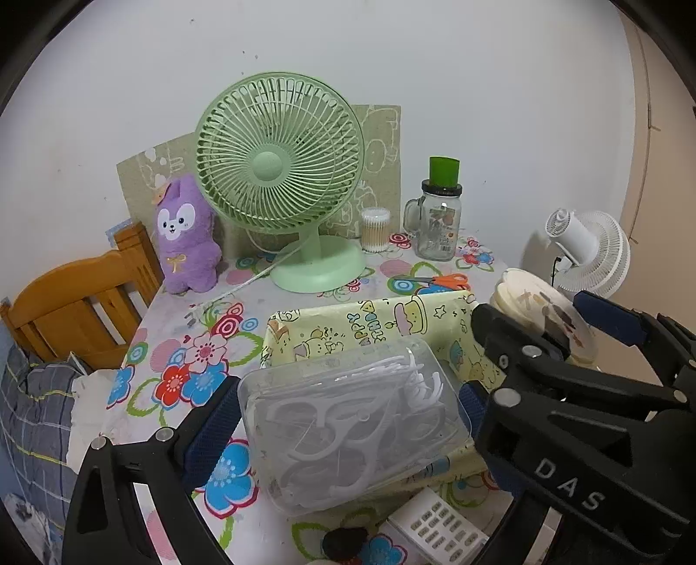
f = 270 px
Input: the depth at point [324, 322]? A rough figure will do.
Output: Approximately 251 millimeters.
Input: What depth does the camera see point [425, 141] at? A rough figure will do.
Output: Maybe 475 millimeters.
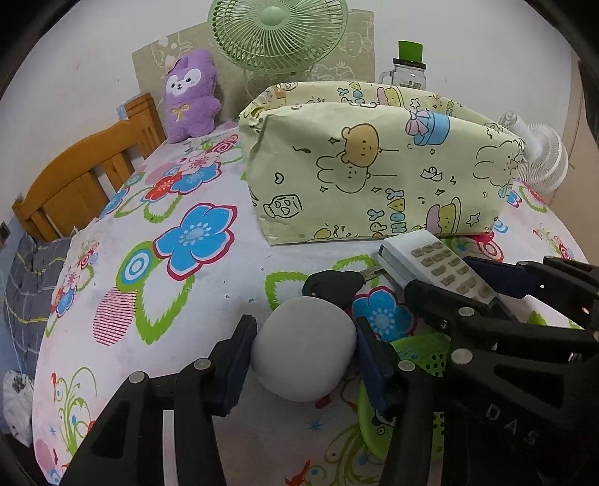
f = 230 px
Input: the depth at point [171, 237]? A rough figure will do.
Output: Approximately 196 millimeters.
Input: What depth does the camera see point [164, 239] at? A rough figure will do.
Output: Maybe 195 millimeters.
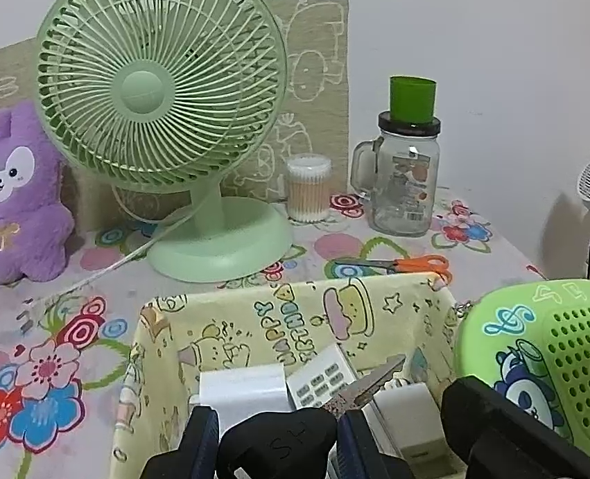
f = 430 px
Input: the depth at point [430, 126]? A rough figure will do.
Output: Approximately 455 millimeters.
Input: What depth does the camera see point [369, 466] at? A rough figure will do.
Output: Maybe 80 millimeters.
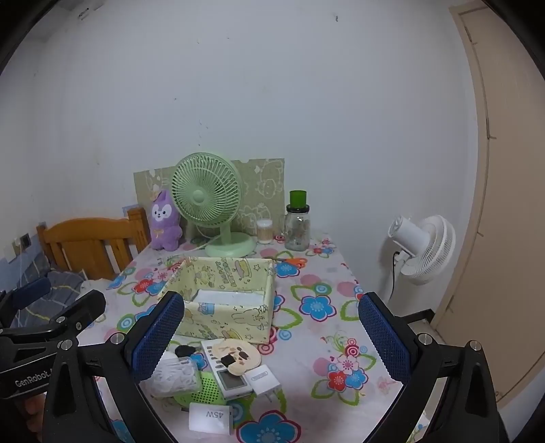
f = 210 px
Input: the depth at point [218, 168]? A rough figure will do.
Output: Approximately 503 millimeters.
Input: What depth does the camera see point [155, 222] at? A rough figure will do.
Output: Maybe 676 millimeters.
